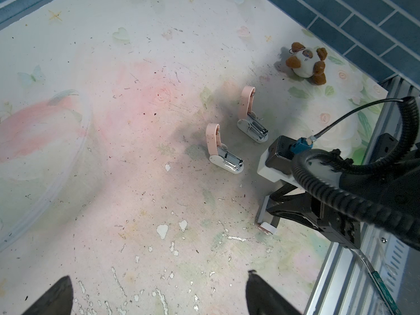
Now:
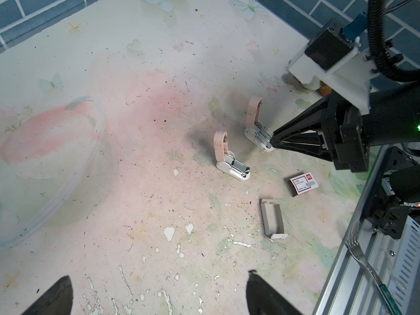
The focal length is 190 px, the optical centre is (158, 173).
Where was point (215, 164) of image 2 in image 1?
[208, 158]
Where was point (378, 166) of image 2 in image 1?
[370, 153]
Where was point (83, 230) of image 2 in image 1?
[72, 232]
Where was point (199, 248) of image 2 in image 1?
[193, 245]
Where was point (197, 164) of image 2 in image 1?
[189, 158]
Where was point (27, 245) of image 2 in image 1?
[12, 250]
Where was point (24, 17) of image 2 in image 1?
out of view
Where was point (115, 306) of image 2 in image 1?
[109, 309]
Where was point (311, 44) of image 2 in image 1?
moved
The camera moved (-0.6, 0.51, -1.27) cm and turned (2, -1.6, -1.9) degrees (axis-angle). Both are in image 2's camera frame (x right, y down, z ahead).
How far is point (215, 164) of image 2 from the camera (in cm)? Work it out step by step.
Same point in image 1: (208, 158)
Lens distortion: small
With the camera's turn undone = (208, 158) rotated by (-2, 1.6, 1.9) degrees = (214, 166)
Disparity in y = 166 − 164 = 2 px, too small to triangulate
Estimated depth ≈ 36.0 cm
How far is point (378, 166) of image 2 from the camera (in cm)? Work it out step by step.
Same point in image 1: (370, 153)
Lens distortion: small
With the camera's turn undone = (370, 153) rotated by (-2, 1.6, 1.9) degrees = (382, 166)
Disparity in x = 382 − 378 = 4 px, too small to triangulate
Estimated depth ≈ 41.1 cm
